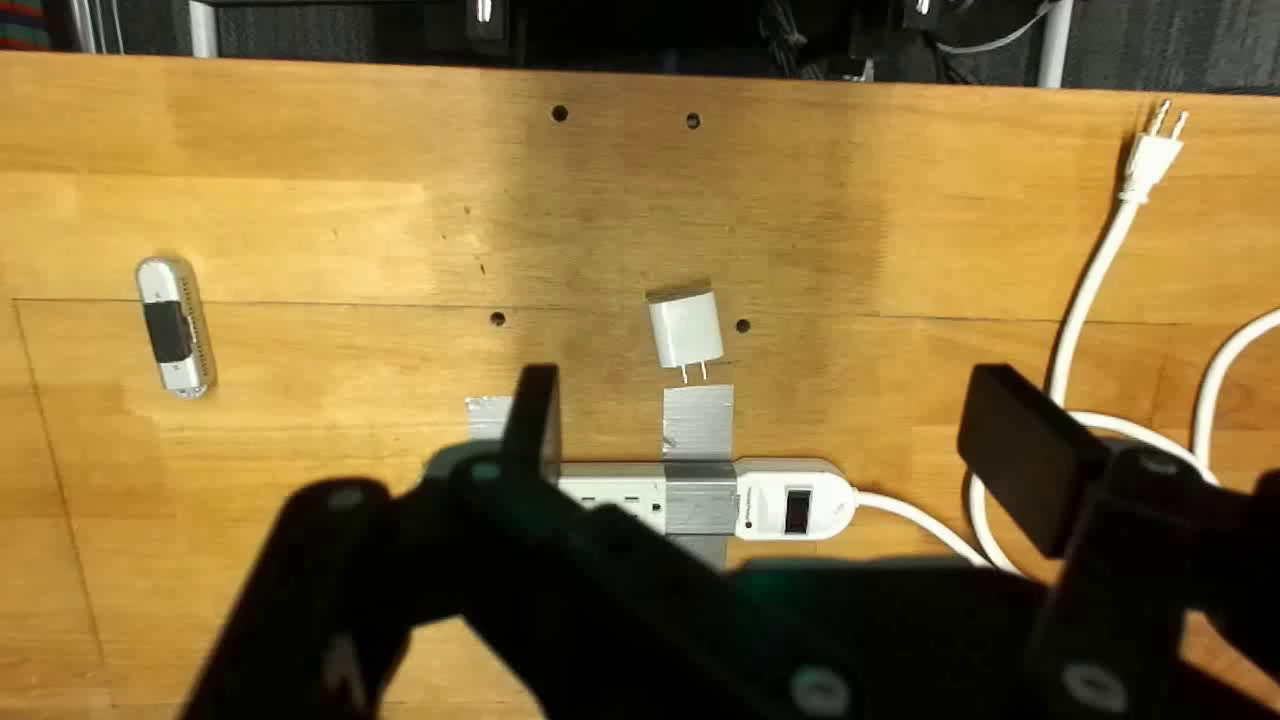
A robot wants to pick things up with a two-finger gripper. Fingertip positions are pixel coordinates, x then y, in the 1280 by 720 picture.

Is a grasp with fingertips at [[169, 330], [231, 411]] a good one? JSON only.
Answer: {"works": false, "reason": "finger_hits_object"}

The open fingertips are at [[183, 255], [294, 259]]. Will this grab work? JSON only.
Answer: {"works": false, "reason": "finger_hits_object"}

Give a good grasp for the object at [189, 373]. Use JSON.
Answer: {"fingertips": [[137, 320], [231, 315]]}

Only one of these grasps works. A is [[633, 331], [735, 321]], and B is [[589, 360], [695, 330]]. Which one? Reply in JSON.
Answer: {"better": "A", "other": "finger_hits_object"}

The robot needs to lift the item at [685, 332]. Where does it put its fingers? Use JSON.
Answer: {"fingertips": [[638, 332], [731, 314]]}

